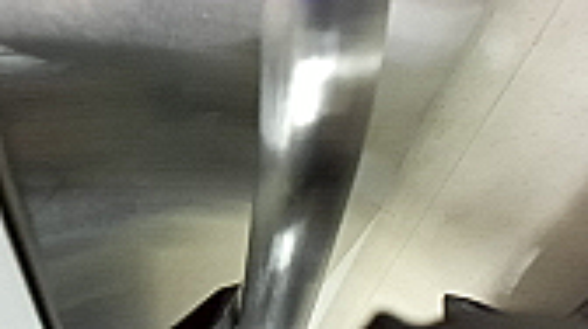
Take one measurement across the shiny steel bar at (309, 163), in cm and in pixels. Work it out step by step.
True span ≈ 3.1 cm
Opposite edges: (259, 160), (354, 167)
Span in pixels = sqrt((354 - 259)^2 + (167 - 160)^2) = 95 px
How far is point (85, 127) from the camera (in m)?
0.108
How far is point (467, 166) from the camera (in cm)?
76.3
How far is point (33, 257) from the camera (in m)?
0.118
